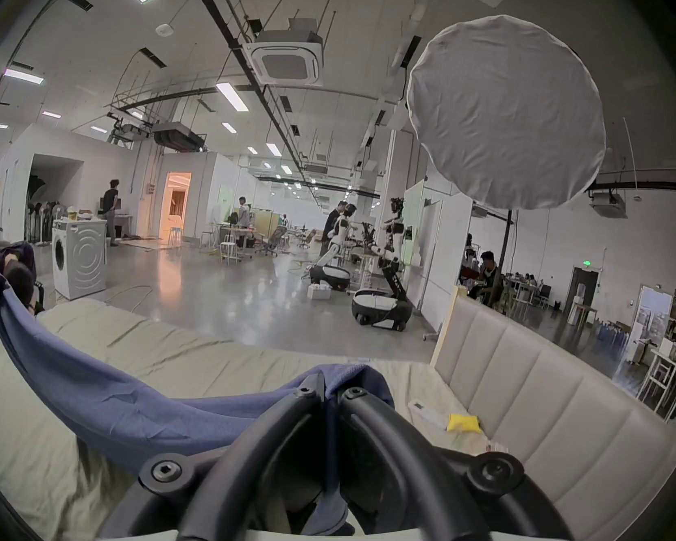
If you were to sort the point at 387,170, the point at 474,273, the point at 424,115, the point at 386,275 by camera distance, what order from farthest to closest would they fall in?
the point at 387,170
the point at 474,273
the point at 386,275
the point at 424,115

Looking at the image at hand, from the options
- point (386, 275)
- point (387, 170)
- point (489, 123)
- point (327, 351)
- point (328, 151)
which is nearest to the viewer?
point (489, 123)

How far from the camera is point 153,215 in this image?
5775mm

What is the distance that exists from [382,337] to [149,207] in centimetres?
773.0

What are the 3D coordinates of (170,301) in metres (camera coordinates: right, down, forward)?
(-1.957, 0.343, 2.214)

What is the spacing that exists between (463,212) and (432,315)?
1355 millimetres

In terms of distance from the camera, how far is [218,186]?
6.27m

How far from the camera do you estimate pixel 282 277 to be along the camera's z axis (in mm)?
4352

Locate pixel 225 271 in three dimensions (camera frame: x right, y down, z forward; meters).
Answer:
(-2.118, 0.008, 4.038)

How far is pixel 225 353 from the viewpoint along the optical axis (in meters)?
0.78

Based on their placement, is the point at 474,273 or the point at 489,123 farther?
the point at 474,273

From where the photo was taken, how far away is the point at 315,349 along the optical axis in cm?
194.6

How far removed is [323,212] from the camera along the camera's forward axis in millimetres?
7112

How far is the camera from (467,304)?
0.81m

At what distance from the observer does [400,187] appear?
561.4 centimetres

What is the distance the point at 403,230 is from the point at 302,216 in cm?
516.2

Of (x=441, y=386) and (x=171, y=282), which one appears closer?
(x=441, y=386)

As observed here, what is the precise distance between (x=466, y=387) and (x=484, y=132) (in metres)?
0.96

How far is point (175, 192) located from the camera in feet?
19.81

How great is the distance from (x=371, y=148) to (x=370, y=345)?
628.4cm

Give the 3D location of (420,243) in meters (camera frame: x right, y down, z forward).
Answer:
(1.421, -0.477, 3.792)

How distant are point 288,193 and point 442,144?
6.79 meters

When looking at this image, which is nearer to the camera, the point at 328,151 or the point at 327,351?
the point at 327,351
